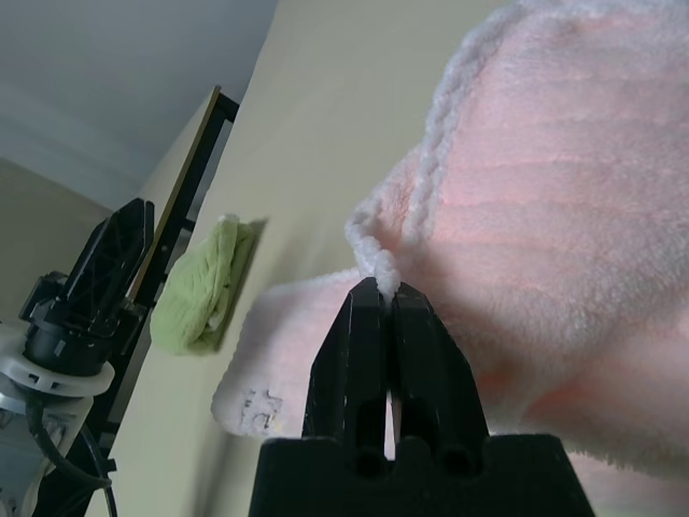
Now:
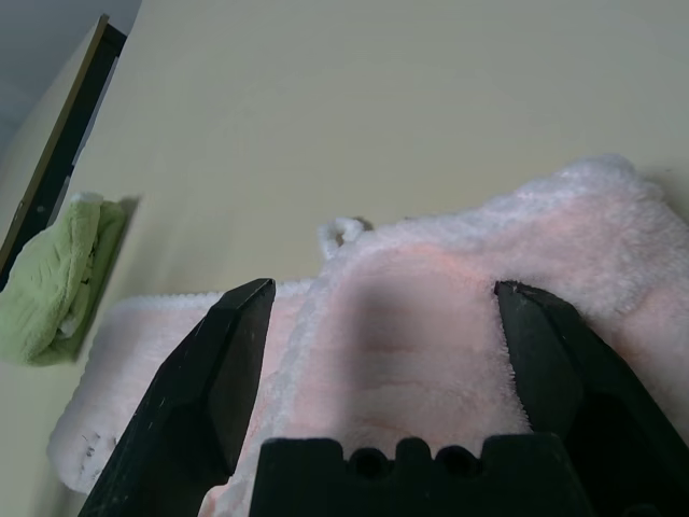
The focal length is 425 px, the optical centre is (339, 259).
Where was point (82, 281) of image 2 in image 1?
[224, 285]
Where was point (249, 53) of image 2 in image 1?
[359, 94]
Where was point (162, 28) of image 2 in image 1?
[274, 88]
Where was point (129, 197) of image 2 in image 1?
[257, 220]
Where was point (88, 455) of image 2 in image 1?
[247, 405]
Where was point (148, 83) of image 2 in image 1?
[265, 132]
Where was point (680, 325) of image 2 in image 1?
out of view
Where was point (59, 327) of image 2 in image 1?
[207, 322]
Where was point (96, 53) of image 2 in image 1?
[210, 117]
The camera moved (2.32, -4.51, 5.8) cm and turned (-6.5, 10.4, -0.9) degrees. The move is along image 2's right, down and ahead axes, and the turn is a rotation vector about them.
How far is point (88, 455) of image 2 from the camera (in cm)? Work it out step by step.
In image 1: (247, 405)
Lens distortion: small
Corrected for the turn = (247, 405) rotated by (6.5, -10.4, 0.9) degrees = (164, 357)
Parallax in y = 357 − 455 = -98 px
Pixels from centre = 357 − 259 = 98 px
Depth = (focal length × move down − pixels from centre × move ahead) / parallax = (425 × (-4.51) − 98 × 5.8) / (-98) = (-1916.75 − 568.4) / (-98) = -2485.15 / (-98) = 25.4 cm
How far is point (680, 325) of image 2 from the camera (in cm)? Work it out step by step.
In image 1: out of view, so can't triangulate
Depth ≈ 9.6 cm
